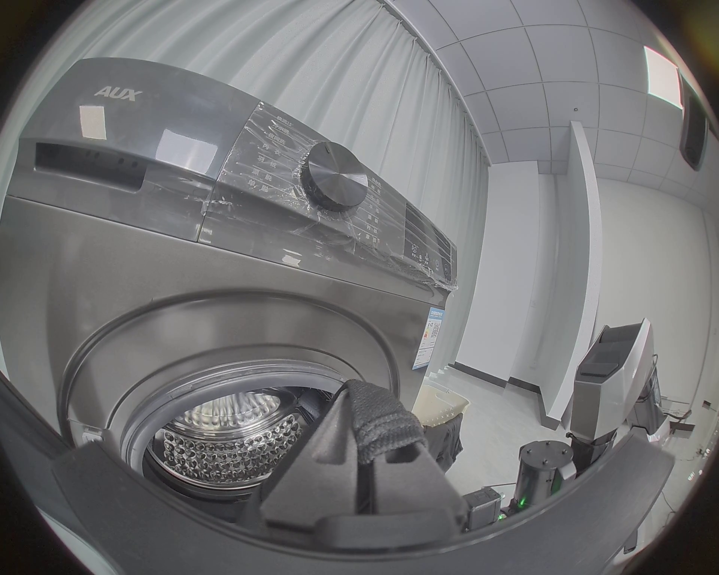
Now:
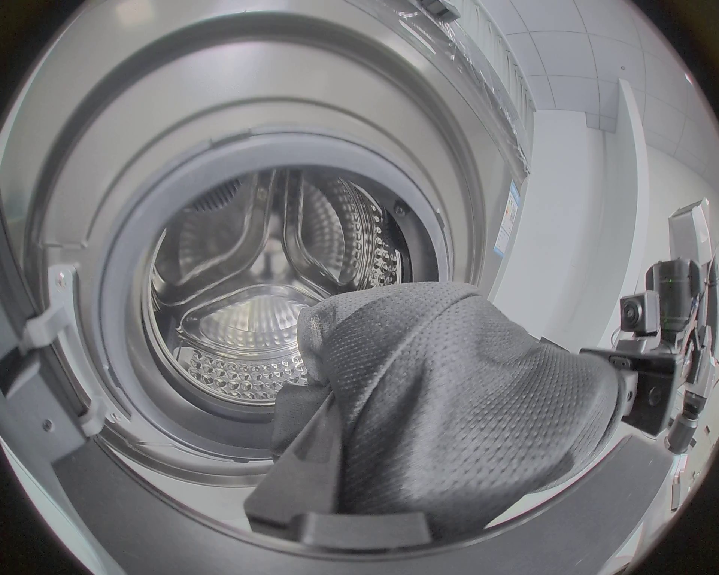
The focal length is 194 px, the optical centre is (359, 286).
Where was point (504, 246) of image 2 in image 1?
[428, 356]
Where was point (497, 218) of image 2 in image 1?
[412, 347]
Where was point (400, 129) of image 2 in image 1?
[299, 341]
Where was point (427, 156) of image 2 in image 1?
[327, 346]
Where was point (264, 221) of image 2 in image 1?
hidden
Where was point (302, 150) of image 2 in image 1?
[226, 389]
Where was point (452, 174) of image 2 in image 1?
[355, 346]
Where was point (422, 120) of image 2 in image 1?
[319, 325]
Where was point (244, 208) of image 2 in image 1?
hidden
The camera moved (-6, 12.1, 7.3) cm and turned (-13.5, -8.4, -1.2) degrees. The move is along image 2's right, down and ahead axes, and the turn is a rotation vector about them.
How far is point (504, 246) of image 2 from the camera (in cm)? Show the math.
Same point in image 1: (428, 356)
Lens distortion: too large to triangulate
Depth by eye ~ 26.7 cm
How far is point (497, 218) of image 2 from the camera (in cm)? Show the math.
Same point in image 1: (412, 347)
Lens distortion: too large to triangulate
Depth by eye ~ 22.0 cm
